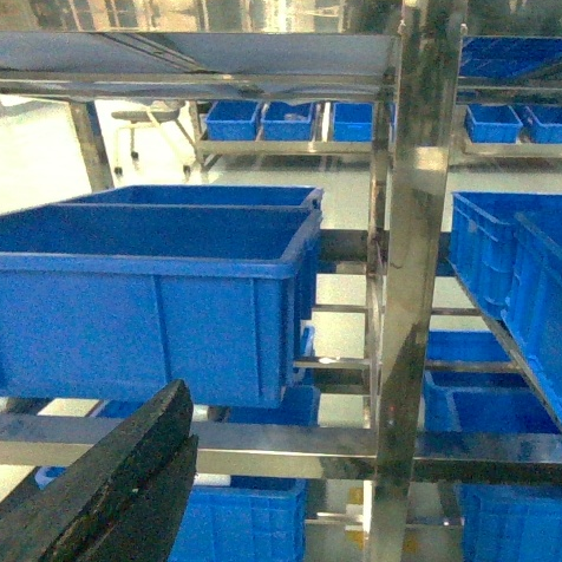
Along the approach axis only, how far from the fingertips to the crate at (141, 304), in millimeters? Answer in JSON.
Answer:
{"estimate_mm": 340}
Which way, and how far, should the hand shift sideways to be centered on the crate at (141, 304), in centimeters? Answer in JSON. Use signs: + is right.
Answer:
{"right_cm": -22.3}
